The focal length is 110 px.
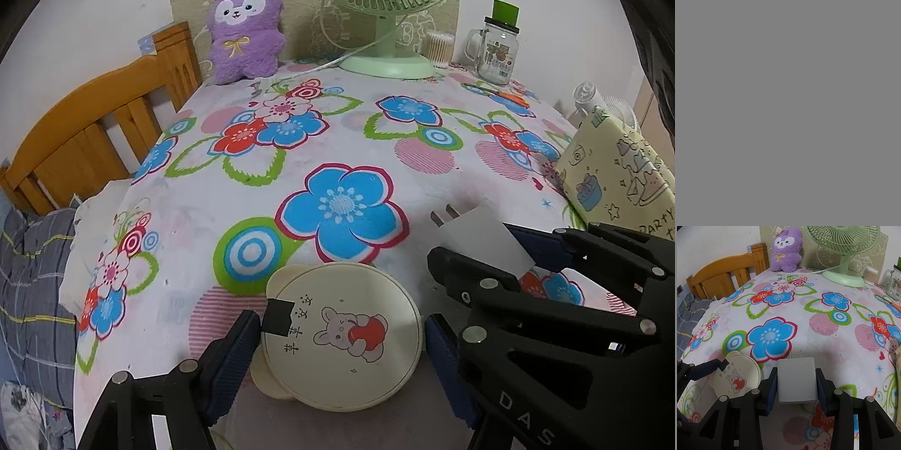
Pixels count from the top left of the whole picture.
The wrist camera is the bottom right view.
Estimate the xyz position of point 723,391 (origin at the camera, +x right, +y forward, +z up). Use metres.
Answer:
(-0.086, 0.110, -0.066)

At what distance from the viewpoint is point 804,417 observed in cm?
9.8

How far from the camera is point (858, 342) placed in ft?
0.506

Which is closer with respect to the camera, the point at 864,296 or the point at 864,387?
the point at 864,387

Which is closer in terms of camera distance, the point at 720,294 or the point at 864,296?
the point at 864,296

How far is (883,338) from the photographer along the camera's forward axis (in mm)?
153

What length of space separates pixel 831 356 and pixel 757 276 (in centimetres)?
42.7

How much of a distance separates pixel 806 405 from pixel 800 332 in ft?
0.362

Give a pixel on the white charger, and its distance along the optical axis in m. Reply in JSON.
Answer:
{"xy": [796, 380], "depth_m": 0.097}

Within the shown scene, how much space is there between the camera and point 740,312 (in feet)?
0.757

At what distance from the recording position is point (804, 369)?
0.103m

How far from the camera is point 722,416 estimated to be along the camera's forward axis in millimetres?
46

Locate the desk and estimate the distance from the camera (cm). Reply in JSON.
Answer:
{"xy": [815, 332], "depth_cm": 17.4}

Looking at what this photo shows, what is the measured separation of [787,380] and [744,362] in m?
0.071

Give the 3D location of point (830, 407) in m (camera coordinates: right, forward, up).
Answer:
(0.028, 0.060, -0.048)

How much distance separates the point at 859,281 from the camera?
28.9cm

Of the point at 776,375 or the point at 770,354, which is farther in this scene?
the point at 770,354

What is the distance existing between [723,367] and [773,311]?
5.50 inches

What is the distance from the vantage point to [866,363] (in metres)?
0.129
